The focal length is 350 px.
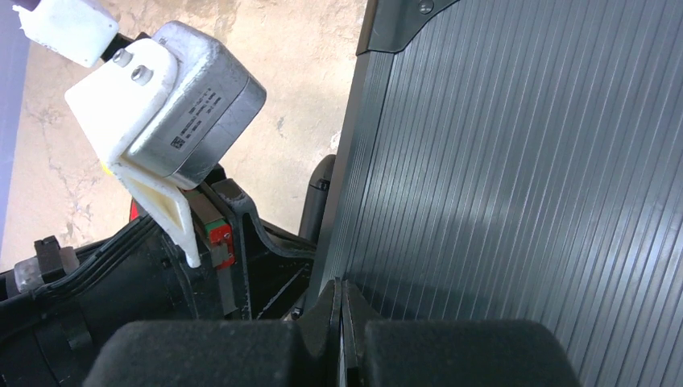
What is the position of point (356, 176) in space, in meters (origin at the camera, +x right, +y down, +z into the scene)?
(0.004, -0.009, 0.151)

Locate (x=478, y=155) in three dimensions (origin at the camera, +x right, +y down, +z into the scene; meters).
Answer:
(0.048, -0.016, 0.129)

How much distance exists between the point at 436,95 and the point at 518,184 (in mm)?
45

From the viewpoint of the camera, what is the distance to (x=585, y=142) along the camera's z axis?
113mm

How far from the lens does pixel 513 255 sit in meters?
0.12

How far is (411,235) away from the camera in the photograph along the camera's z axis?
0.14 m

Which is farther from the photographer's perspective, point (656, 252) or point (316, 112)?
point (316, 112)

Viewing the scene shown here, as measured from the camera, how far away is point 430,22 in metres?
0.14

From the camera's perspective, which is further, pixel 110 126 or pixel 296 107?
pixel 296 107

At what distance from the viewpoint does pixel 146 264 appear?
13.7 cm

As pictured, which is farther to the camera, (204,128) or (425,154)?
(425,154)

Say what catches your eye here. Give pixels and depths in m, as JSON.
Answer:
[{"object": "ribbed lid", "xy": [515, 161], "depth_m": 0.123}]

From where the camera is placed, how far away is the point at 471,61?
12.9 centimetres

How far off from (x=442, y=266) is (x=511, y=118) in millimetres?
60

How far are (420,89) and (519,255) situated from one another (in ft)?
0.24

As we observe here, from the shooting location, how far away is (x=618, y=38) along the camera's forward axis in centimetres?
11.0

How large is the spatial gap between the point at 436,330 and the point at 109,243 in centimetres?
14.1

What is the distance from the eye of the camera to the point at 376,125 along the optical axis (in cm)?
14.6
